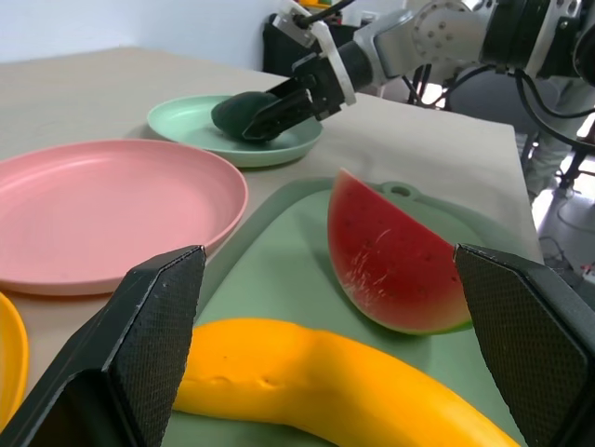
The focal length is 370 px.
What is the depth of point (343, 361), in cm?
14.4
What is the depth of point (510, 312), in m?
0.073
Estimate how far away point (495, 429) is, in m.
0.130
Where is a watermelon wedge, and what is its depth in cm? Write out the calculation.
Position in the image: (395, 270)
Edge pixels: (361, 310), (422, 224)
Size in the image = sqrt((422 - 361)^2 + (310 - 224)^2) = 105 px
True size ≈ 5.9 cm
Distance = focal length * true size / size in the image = 370 * 5.9 / 105 = 20.8 cm
